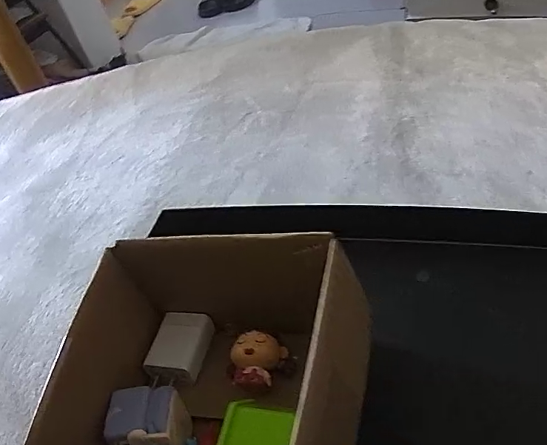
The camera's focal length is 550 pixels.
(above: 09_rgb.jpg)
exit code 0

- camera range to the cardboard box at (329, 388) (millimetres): 253
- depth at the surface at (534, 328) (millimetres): 319
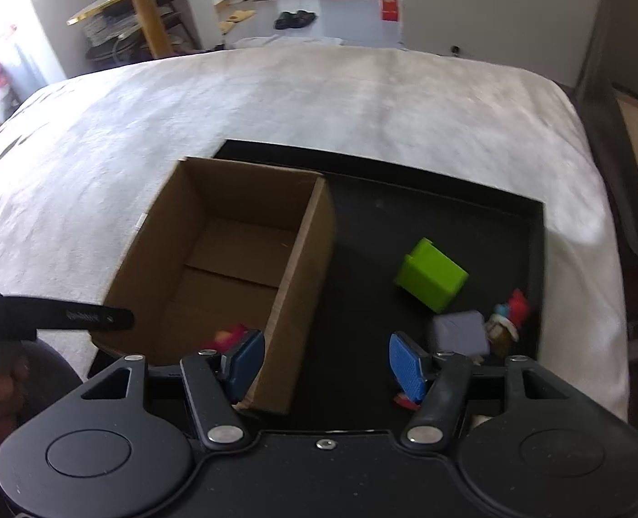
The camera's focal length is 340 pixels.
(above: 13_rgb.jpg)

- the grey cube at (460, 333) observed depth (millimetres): 249
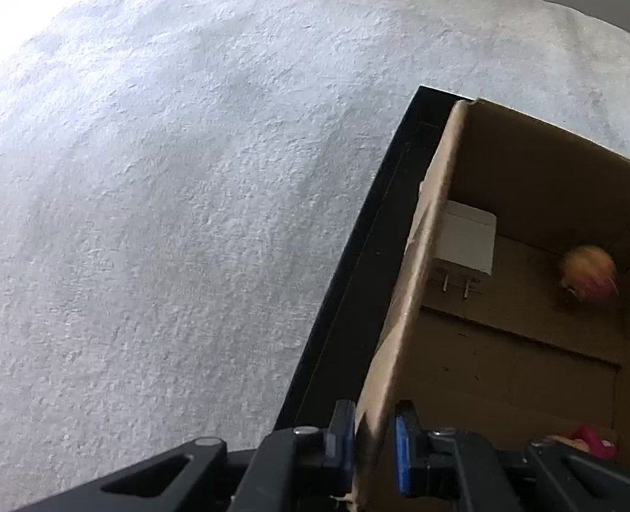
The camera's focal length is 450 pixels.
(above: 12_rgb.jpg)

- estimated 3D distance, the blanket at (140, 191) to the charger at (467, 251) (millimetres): 229
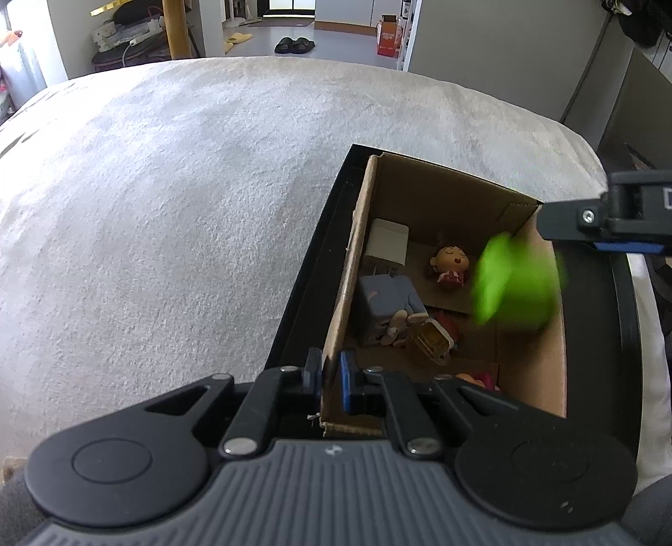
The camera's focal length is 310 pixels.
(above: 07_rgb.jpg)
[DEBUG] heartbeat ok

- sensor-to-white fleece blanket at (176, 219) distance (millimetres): 303
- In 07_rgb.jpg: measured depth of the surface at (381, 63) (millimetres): 1630
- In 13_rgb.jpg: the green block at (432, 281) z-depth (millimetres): 270
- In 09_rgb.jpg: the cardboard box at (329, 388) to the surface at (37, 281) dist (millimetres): 353
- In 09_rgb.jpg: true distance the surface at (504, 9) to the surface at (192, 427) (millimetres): 1556
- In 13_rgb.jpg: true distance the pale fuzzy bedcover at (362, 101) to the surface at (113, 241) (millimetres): 430
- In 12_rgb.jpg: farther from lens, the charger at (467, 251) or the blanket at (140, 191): blanket
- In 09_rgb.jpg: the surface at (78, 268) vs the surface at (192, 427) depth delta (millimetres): 164
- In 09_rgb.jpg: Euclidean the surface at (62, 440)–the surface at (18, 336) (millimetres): 204
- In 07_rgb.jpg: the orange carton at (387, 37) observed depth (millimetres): 1567
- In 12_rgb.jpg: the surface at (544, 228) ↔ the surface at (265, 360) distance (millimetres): 181
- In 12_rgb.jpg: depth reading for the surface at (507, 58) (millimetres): 427
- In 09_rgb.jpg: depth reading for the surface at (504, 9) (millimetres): 1459
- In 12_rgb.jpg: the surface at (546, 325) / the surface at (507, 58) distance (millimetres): 332
